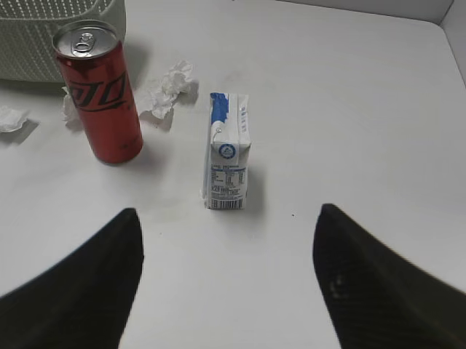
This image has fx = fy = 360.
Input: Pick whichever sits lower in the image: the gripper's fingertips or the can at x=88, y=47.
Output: the gripper's fingertips
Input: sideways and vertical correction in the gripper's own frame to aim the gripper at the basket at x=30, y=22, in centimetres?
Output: left 19.5 centimetres; up 5.1 centimetres
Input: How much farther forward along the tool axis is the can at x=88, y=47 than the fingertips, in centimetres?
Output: 20.2 centimetres
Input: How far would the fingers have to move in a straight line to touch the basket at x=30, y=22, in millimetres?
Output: 354 millimetres
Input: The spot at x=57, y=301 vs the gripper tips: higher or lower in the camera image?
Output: lower
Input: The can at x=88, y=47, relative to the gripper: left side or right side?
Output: left
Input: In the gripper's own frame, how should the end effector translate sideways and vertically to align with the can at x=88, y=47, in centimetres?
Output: left 11.0 centimetres; up 3.7 centimetres
